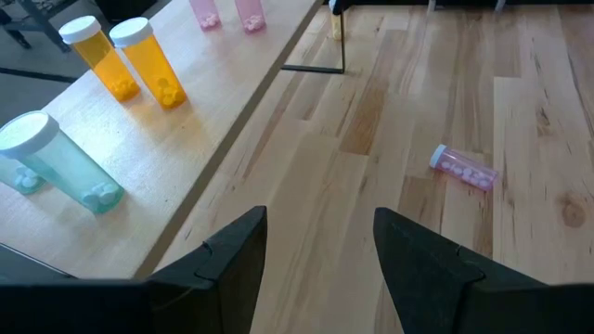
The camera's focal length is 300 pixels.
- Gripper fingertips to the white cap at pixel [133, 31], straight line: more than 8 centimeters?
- yes
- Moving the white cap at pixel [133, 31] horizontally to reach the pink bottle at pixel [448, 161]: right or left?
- right
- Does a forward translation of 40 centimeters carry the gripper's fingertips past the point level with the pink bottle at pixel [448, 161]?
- yes
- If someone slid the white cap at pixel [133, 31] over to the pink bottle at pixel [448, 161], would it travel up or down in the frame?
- down
